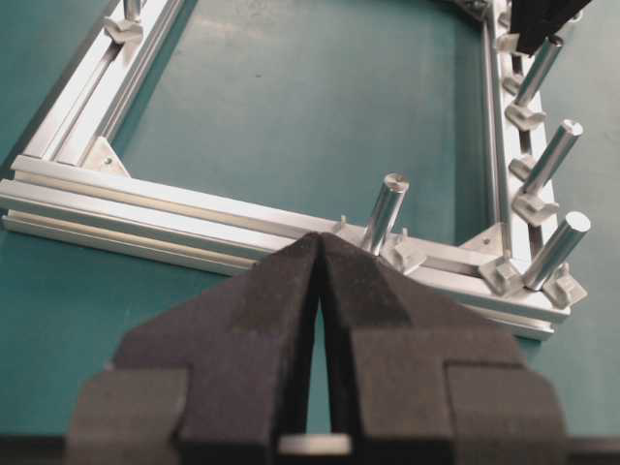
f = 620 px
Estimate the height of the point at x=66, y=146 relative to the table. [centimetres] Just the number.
2.2

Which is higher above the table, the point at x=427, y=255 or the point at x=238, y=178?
point at x=427, y=255

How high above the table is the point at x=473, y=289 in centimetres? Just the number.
2.4

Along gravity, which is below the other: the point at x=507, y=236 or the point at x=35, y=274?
point at x=35, y=274

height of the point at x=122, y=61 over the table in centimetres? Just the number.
2.6

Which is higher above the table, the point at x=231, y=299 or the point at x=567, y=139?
point at x=231, y=299

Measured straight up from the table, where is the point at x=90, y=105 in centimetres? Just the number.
2.4

